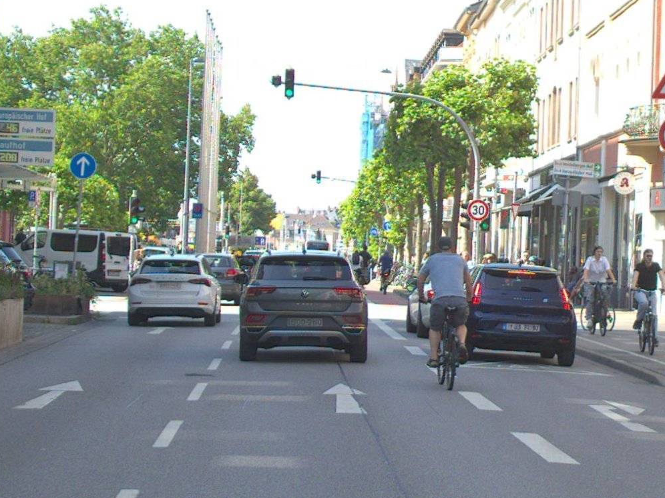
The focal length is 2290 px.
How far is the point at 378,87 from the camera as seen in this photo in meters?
66.0

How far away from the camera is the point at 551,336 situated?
33933 mm

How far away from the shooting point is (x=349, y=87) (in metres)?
66.1

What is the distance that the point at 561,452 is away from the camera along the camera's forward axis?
18442 millimetres

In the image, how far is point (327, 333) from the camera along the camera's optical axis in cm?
3073

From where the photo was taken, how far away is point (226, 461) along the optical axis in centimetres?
1658

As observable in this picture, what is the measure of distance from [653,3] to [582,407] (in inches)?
1893

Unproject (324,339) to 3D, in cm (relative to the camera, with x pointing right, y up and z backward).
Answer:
(-11, -122, -3081)

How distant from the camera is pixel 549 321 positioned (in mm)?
33943

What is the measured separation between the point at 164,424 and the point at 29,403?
9.03 feet

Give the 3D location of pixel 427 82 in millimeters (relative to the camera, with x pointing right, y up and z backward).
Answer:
(3227, 5641, -77838)

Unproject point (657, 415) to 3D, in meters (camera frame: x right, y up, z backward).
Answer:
(3.42, -1.75, -23.98)

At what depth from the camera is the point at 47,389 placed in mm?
24709

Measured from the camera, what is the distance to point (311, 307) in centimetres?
3076
